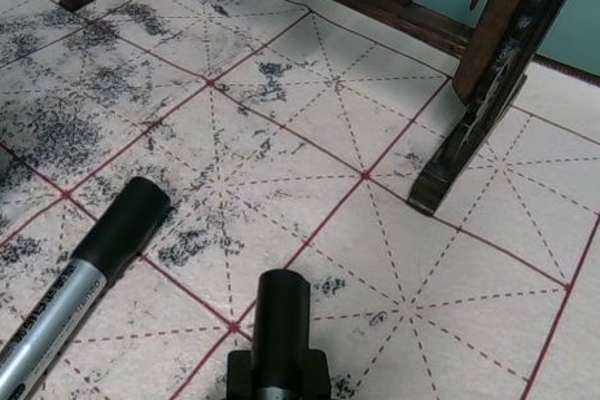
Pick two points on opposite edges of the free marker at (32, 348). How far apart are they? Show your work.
Physical span ≈ 1.7 cm
Edges: (13, 334), (51, 363)
Apparent span = √((51 - 13)² + (363 - 334)²) = 48 px
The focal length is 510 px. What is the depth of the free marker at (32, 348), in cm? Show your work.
Distance = focal length × physical span / apparent span = 510 × 1.7 / 48 = 18.1 cm
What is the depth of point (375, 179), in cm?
24.6
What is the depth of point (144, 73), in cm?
28.7
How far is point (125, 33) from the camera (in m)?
0.310
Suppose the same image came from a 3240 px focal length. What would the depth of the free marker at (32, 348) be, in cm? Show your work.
Distance = focal length × physical span / apparent span = 3240 × 1.7 / 48 = 114.8 cm
